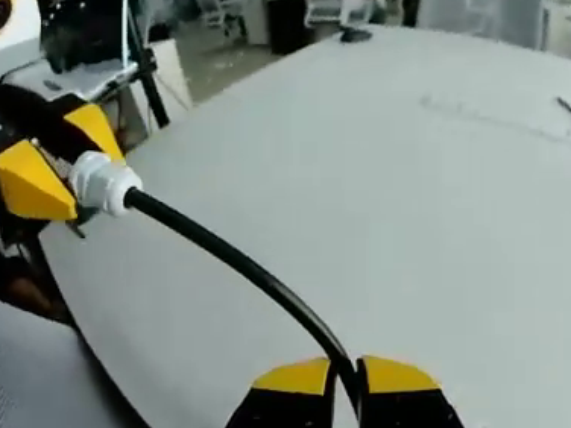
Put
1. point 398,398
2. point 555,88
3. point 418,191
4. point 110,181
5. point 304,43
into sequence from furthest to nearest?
point 304,43
point 555,88
point 418,191
point 110,181
point 398,398

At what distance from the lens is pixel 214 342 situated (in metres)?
0.26

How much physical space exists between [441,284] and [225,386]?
199 mm

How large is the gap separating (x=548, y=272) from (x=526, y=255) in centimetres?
3.0

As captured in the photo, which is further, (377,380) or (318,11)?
(318,11)

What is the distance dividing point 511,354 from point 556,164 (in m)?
0.29

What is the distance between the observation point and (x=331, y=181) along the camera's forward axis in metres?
0.38

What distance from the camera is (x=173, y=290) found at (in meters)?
0.31

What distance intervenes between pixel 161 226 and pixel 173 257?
0.208ft

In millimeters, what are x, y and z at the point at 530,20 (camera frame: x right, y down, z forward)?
(752, -624, 657)

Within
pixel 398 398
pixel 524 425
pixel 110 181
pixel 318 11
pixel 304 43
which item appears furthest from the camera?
pixel 304 43

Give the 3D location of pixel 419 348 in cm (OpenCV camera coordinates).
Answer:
(9.9, 10.4, 21.4)

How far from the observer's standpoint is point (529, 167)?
12.75 inches

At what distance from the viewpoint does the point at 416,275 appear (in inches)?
10.33

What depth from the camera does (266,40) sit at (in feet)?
12.14

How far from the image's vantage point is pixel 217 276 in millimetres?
313

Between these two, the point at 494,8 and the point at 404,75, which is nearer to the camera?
the point at 404,75

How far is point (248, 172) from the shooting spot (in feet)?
1.43

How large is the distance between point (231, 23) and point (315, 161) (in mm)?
4677

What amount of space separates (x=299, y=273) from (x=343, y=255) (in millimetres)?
45

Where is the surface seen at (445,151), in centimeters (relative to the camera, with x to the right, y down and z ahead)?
(21.0, -8.4, 38.2)

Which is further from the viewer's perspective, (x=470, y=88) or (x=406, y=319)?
(x=470, y=88)

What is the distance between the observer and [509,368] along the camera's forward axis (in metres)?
0.18
